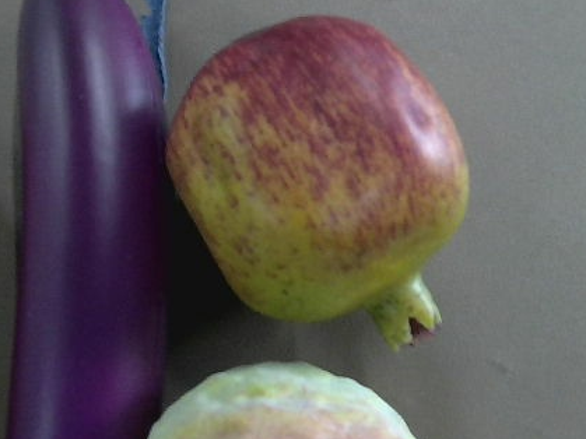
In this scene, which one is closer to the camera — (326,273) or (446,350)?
(326,273)

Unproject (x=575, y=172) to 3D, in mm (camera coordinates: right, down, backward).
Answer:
(92, -15, -215)

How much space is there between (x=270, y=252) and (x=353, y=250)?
0.059 ft

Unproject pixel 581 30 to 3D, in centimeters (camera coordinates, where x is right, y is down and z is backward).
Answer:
(9.8, -6.5, -22.2)

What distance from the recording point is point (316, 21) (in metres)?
0.151

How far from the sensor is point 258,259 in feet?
0.476

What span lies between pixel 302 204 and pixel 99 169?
2.38 inches

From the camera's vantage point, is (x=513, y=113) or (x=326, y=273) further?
(x=513, y=113)

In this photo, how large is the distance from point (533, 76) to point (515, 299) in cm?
7.5

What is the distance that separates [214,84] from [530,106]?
12.0cm

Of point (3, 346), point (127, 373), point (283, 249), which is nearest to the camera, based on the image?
point (283, 249)

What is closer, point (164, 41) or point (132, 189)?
point (132, 189)

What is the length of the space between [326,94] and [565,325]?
11.9 centimetres

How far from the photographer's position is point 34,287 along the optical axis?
0.547 feet

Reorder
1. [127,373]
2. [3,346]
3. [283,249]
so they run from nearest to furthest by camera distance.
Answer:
[283,249] → [127,373] → [3,346]

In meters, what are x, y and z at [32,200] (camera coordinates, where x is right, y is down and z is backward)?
(-0.070, -0.005, -0.170)

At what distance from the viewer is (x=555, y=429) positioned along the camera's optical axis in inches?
8.00

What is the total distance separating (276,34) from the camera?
15.0cm

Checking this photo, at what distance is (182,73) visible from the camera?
214 mm

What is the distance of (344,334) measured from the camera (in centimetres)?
20.4

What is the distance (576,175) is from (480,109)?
38 mm

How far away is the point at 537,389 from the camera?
8.06 inches

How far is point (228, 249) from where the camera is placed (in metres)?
0.149
